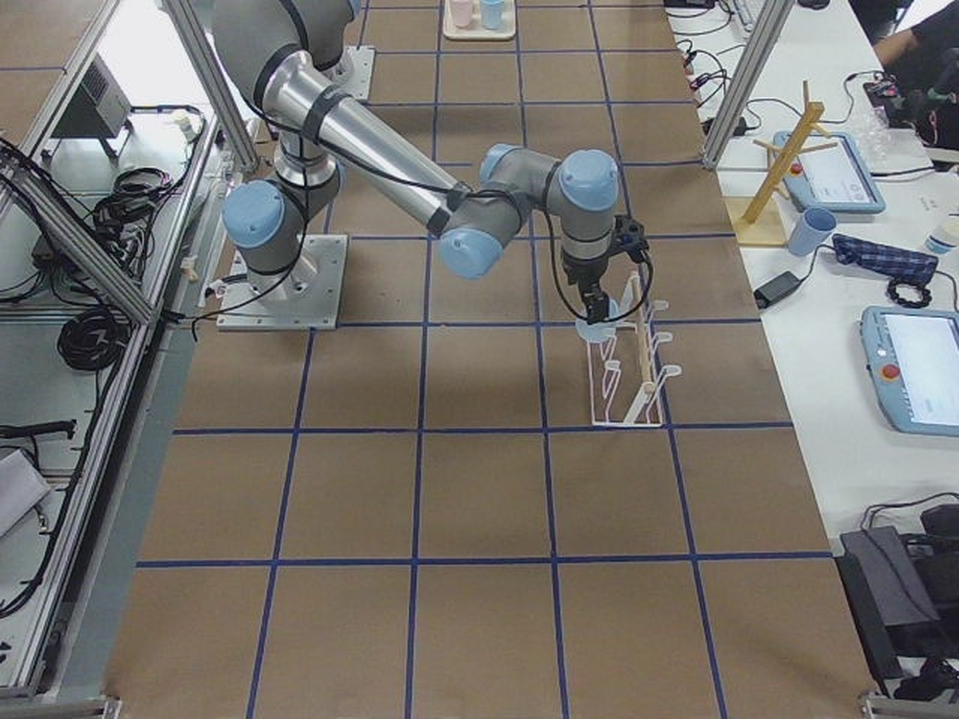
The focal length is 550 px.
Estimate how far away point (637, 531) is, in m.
0.962
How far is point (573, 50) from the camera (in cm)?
164.8
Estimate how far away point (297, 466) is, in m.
1.028
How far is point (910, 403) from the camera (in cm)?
112.6
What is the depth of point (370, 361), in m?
1.133
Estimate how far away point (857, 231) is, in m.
1.383
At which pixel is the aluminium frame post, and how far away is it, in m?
(767, 26), 1.103 m
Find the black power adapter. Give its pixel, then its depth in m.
(775, 289), 1.279 m
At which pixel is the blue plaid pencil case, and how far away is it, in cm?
(857, 253), 131.9 cm
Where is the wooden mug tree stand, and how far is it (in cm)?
(761, 219), 139.7 cm
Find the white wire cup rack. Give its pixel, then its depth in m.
(625, 376), 1.107 m
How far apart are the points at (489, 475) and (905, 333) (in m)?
0.972
